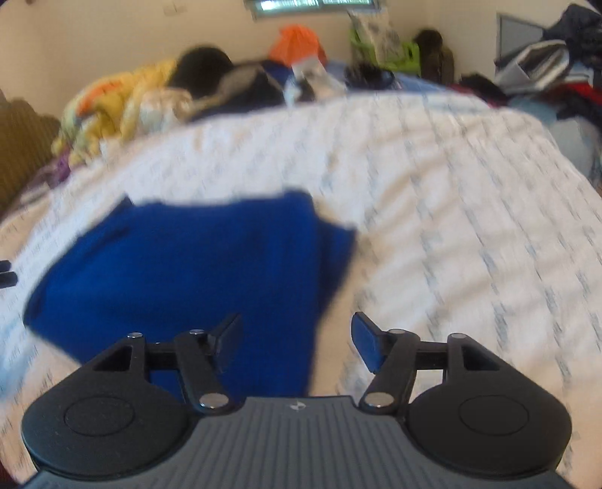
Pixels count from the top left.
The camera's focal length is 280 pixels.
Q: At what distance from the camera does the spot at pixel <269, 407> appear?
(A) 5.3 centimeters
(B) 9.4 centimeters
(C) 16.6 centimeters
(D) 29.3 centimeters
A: A
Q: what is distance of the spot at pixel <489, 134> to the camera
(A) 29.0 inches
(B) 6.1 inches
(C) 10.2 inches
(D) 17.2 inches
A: D
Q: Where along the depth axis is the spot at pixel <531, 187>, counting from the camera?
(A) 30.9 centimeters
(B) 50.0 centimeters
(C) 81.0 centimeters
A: A
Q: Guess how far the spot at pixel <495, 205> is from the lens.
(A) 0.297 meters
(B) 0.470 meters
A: A
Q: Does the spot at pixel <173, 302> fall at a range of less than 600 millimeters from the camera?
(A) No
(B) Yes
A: B
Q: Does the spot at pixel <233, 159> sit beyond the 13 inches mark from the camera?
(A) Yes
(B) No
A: A
